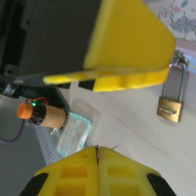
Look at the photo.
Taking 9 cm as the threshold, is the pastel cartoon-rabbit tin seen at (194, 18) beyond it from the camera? yes
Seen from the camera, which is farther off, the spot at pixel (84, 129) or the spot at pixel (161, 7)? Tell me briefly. the spot at pixel (84, 129)
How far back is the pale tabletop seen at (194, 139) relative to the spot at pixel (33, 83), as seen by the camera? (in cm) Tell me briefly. 10.6 cm.
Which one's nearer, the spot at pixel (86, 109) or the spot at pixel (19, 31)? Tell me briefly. It's the spot at pixel (19, 31).
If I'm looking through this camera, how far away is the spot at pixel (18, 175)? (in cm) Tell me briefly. 41.9 cm from the camera.
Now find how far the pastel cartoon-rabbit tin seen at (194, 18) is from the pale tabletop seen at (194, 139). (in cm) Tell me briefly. Estimated: 13.0 cm.
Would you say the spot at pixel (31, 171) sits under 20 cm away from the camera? no
